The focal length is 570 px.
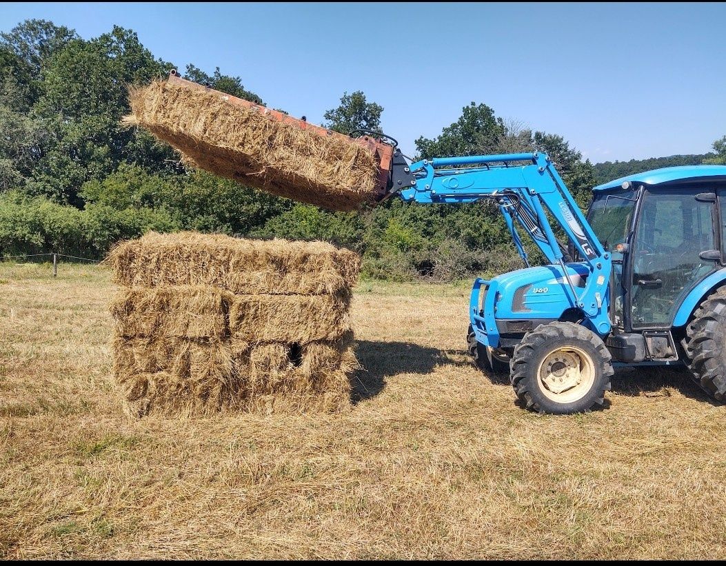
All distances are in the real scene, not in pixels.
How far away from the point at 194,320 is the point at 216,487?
1.90 metres

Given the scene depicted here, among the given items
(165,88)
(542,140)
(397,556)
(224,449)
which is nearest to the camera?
(397,556)

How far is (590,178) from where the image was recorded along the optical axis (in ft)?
97.3

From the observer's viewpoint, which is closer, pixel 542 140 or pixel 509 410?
pixel 509 410

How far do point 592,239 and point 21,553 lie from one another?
19.1ft

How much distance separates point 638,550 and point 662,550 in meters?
0.14

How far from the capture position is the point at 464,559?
10.9 feet

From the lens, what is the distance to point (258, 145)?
19.0 feet

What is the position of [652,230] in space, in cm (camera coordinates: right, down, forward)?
(317, -57, 622)

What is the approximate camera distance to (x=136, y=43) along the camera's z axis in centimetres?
3688

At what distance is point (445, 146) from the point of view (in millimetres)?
32062

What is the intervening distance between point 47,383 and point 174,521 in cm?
373

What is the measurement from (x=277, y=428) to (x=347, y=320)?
1.34 meters

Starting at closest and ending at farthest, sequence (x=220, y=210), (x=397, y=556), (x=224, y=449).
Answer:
1. (x=397, y=556)
2. (x=224, y=449)
3. (x=220, y=210)

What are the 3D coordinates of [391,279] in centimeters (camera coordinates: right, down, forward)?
(106, -13, 2084)

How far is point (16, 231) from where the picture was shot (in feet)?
66.6

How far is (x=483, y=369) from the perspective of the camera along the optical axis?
25.3 feet

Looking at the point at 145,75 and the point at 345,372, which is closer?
the point at 345,372

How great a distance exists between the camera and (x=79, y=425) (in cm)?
529

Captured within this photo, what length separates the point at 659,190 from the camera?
20.4ft

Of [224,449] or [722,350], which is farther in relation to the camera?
[722,350]

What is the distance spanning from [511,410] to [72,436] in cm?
427

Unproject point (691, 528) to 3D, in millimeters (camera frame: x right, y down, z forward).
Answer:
(2125, 1586, 3668)
